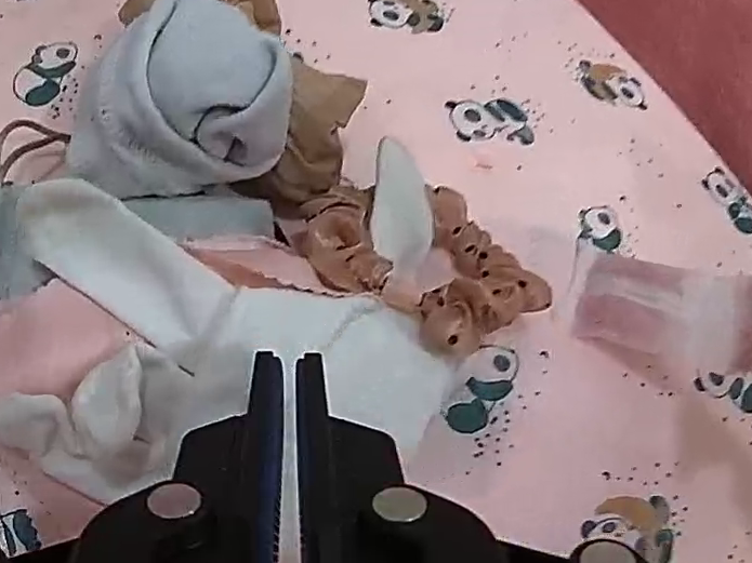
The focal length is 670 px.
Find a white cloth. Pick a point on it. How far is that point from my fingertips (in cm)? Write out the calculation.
Where the fingertips would meet: at (293, 376), depth ≈ 13.1 cm
White cloth: at (185, 102), depth ≈ 15.4 cm
Ahead = object depth - fingertip depth = 15.4 - 13.1 = 2.3 cm
Right of the fingertips ≈ -2.5 cm
Down from the fingertips ≈ -5.9 cm
Total distance = sqrt(ahead^2 + right^2 + down^2) = sqrt(2.3^2 + (-2.5)^2 + (-5.9)^2) = 6.8 cm
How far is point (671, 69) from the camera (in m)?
0.387
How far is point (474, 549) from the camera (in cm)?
6.7
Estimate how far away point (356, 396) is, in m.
0.154
